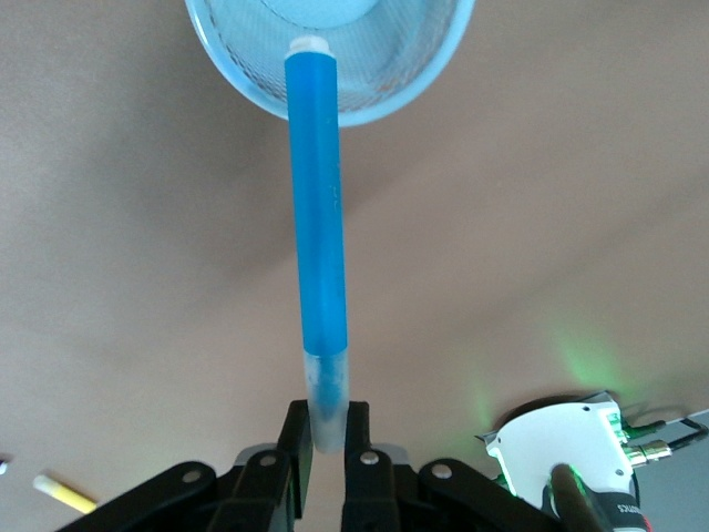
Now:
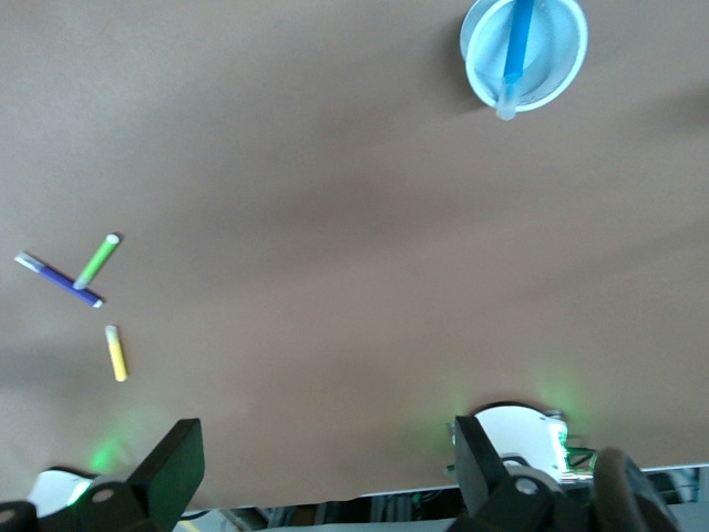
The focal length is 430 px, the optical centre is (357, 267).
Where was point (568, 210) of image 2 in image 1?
[547, 183]
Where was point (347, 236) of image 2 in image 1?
[243, 318]
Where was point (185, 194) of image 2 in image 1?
[0, 344]
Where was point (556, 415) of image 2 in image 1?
[603, 393]
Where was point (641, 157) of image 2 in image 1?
[650, 66]
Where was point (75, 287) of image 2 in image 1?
out of view
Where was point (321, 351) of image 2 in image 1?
hidden
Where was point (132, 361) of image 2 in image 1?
[92, 492]
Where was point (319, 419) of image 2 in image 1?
[328, 473]
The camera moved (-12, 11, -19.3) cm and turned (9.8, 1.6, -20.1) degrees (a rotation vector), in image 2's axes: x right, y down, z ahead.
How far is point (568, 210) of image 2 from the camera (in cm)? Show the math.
In image 1: (547, 183)
Lens distortion: small
Corrected for the turn = (547, 183) rotated by (-9.8, -1.6, 20.1) degrees = (536, 323)
Shift in y = 323 - 210 = 113 px
Pixels from centre = 323 - 267 = 56 px
Depth = (focal length · move down - pixels from centre · move ahead) / shift = (430 · 11 - 56 · (-19.3)) / 113 = (4730 - (-1080.8)) / 113 = 5810.8 / 113 = 51.4 cm
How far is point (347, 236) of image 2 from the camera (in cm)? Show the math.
In image 1: (243, 318)
Lens distortion: small
Corrected for the turn = (243, 318) rotated by (-9.8, -1.6, 20.1) degrees = (203, 347)
Shift in x = 203 - 347 = -144 px
Pixels from centre = 203 - 357 = -154 px
Depth = (focal length · move right - pixels from centre · move ahead) / shift = (430 · (-12) - (-154) · (-19.3)) / (-144) = (-5160 - 2972.2) / (-144) = -8132.2 / (-144) = 56.5 cm
